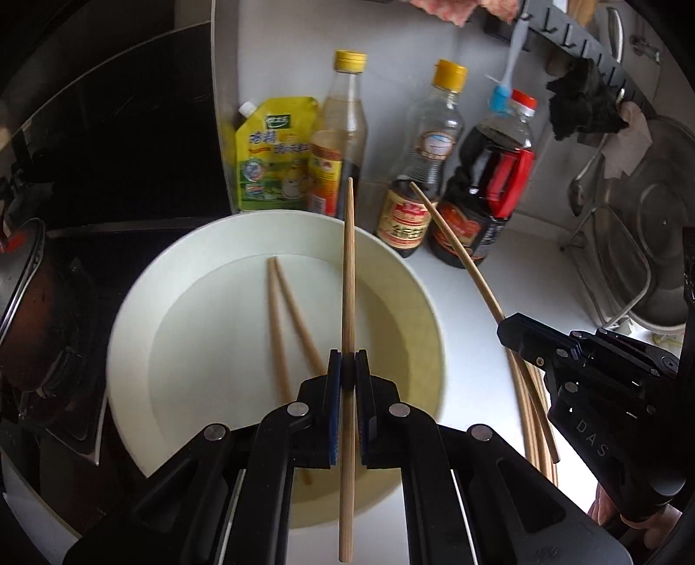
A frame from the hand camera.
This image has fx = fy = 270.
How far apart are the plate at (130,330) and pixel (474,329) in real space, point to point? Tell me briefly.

Straight-line distance, the plate at (130,330) to pixel (474,329): 0.383 meters.

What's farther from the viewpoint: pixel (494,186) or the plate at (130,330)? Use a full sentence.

Comparing the plate at (130,330) and pixel (494,186), the more distant object is pixel (494,186).

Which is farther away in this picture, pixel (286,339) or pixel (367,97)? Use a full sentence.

Comparing pixel (367,97) and pixel (286,339), the more distant object is pixel (367,97).

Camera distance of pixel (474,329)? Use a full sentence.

The scene depth at pixel (474,329) is 0.308 meters.

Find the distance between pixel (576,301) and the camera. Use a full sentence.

The depth of pixel (576,301) is 0.369 meters.

